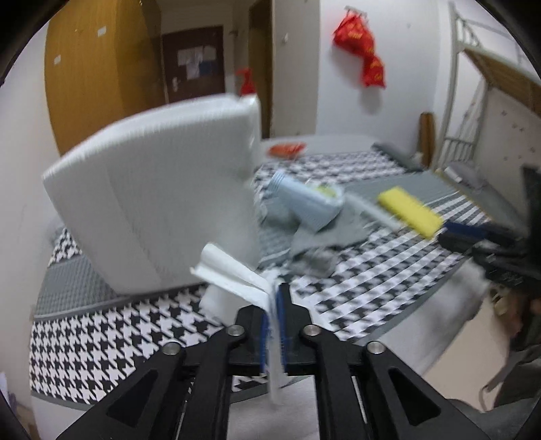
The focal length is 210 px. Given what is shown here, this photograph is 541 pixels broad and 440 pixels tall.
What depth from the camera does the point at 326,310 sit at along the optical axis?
184 mm

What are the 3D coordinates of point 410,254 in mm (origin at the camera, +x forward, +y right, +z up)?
(230, 183, -25)

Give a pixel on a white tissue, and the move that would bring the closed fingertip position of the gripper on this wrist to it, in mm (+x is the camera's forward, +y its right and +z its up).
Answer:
[233,274], offset (-14, -22, 12)

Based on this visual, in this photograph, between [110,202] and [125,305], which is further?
[125,305]

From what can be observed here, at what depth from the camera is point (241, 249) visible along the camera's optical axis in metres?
0.187

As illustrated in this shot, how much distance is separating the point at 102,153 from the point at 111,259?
0.099 meters

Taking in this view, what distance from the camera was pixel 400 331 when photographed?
0.523 ft

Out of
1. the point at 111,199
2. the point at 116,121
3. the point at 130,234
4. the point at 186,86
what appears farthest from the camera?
the point at 186,86

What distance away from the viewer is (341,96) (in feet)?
3.956

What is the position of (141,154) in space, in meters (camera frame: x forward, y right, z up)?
(0.105, -0.082, 0.050)

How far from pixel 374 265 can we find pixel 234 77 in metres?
3.890

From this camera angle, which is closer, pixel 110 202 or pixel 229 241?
pixel 110 202

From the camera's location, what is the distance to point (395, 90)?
1.252 m

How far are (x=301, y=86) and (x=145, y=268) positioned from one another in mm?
1669

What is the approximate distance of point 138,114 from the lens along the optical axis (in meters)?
1.178

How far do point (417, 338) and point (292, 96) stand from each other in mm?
1828

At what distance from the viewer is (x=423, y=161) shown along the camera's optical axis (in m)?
1.771

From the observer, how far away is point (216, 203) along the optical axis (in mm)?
148
